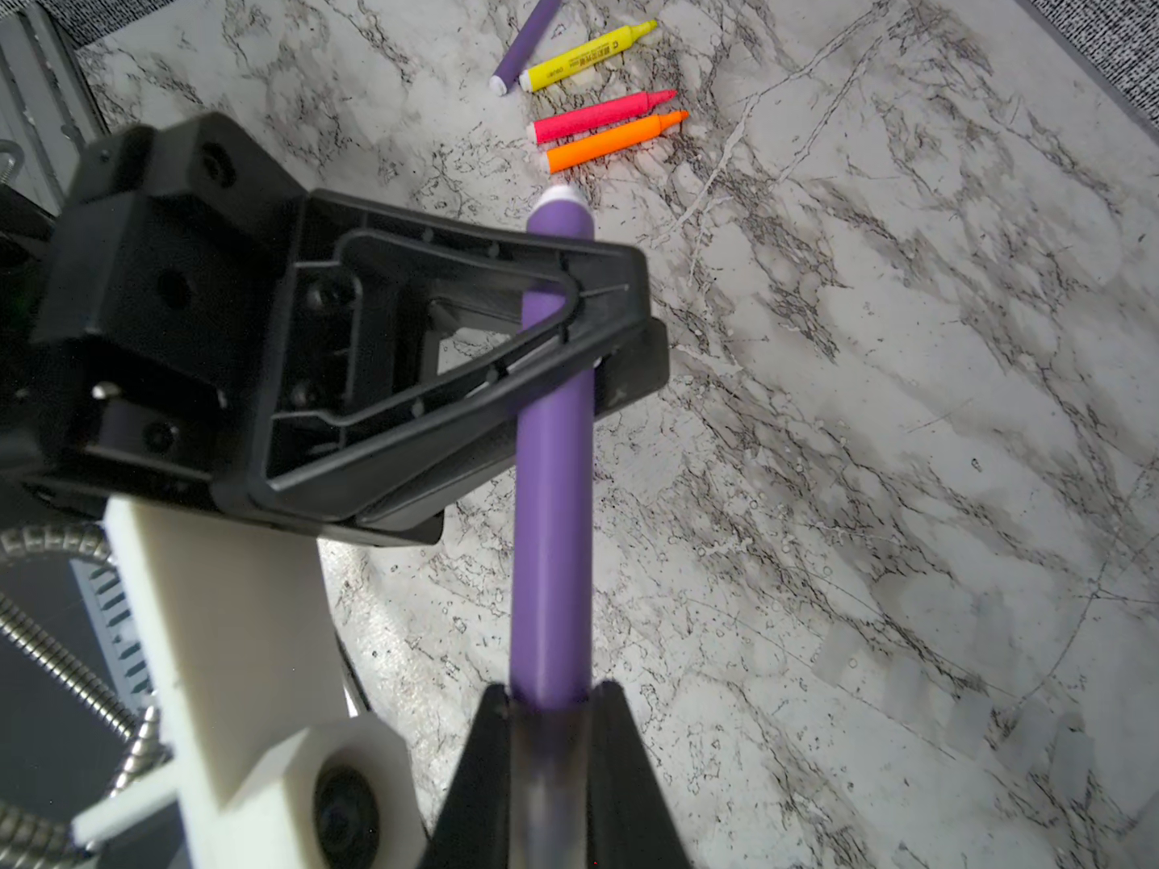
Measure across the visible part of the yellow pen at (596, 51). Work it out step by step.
Real size ≈ 12.4 cm
Opposite edges: (522, 84), (657, 24)
Apparent size = √((657 - 522)² + (84 - 24)²) = 148 px
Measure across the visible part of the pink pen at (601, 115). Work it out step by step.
Real size ≈ 12.2 cm
Opposite edges: (530, 135), (676, 94)
Apparent size = √((676 - 530)² + (135 - 94)²) = 152 px
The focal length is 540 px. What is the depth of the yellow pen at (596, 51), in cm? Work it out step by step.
Distance from the camera = focal length · real size / apparent size = 540 · 12.4 / 148 = 45.2 cm
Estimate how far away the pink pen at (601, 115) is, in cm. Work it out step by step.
Distance from the camera = focal length · real size / apparent size = 540 · 12.2 / 152 = 43.3 cm
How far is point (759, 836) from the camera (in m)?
0.323
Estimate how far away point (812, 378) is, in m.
0.386
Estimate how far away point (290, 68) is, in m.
0.452
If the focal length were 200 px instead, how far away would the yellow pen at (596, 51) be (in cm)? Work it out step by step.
Distance from the camera = focal length · real size / apparent size = 200 · 12.4 / 148 = 16.8 cm
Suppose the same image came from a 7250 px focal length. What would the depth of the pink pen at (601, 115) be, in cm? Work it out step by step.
Distance from the camera = focal length · real size / apparent size = 7250 · 12.2 / 152 = 581.9 cm
